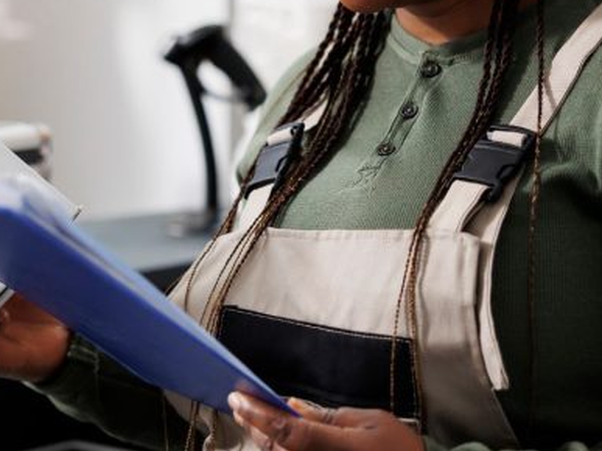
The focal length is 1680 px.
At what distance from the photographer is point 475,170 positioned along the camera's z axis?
43.3 inches

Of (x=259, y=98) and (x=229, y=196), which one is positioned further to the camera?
(x=229, y=196)

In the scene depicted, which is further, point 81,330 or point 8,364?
point 8,364

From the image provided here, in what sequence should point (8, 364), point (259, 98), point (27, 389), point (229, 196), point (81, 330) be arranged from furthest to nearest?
point (229, 196) → point (259, 98) → point (27, 389) → point (8, 364) → point (81, 330)

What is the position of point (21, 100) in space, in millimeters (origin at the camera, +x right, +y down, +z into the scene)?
(-631, -282, 3752)

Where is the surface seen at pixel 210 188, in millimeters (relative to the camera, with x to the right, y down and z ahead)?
(-148, -60, 2737)

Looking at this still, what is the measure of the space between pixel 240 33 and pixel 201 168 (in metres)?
0.66

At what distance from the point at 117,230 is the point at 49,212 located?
1.71 metres

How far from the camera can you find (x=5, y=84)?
377 centimetres

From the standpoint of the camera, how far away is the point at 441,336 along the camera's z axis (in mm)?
1086

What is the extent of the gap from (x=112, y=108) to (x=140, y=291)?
2.66 m

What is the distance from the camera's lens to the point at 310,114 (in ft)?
4.26

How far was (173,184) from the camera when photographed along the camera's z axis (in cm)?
344

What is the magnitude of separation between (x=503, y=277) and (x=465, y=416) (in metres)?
0.09

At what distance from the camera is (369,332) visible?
1118 mm

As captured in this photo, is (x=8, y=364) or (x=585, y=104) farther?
(x=8, y=364)

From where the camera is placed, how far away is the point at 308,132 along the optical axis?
1273mm

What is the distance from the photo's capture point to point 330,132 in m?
1.25

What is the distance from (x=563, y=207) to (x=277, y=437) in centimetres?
26

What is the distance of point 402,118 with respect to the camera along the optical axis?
1.20m

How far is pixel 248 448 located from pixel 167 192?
227 cm

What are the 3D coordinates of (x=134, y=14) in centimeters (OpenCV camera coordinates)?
(-34, -44, 344)

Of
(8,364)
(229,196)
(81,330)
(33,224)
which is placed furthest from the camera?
(229,196)
